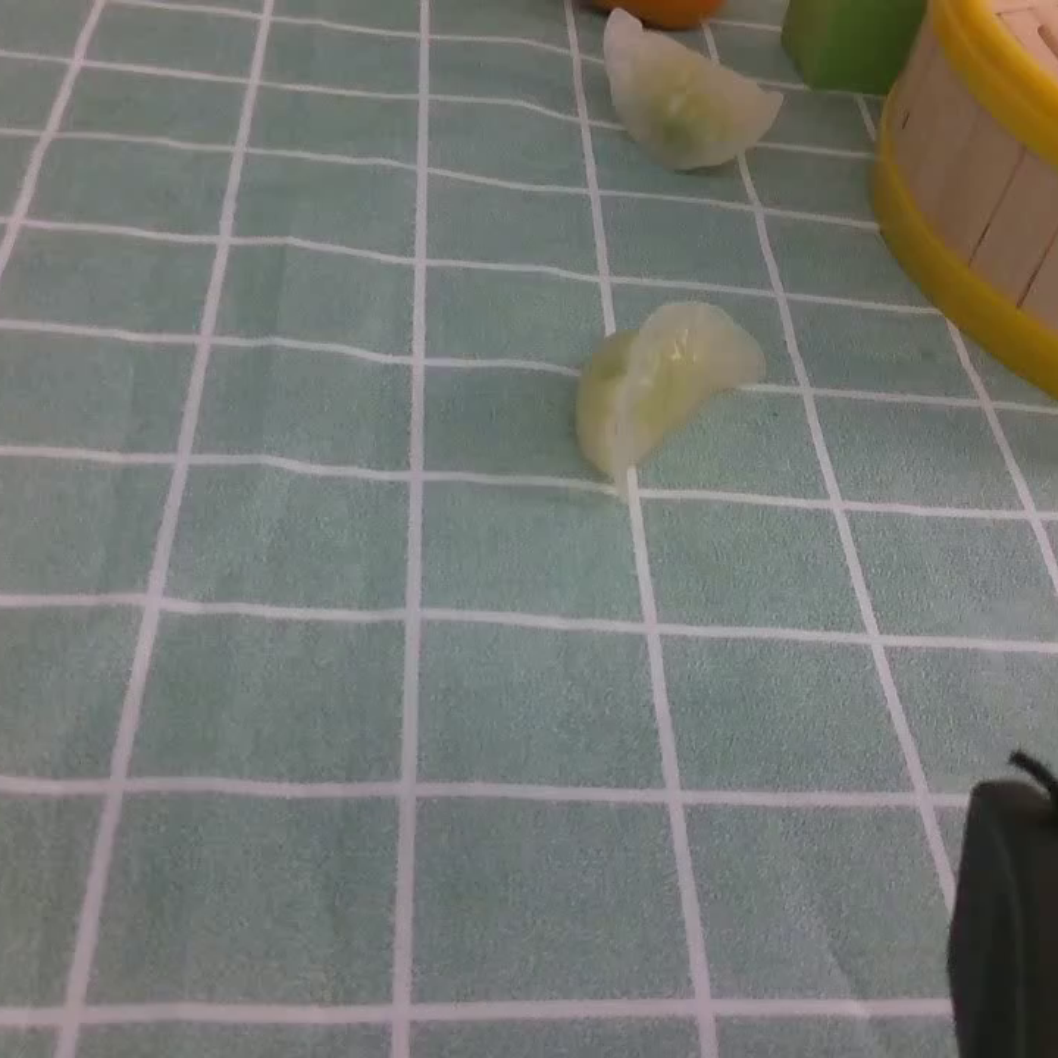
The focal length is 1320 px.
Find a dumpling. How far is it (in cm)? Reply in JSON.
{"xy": [692, 108], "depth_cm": 39.4}
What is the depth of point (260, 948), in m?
0.210
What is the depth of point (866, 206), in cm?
40.5
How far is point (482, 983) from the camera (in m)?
0.213
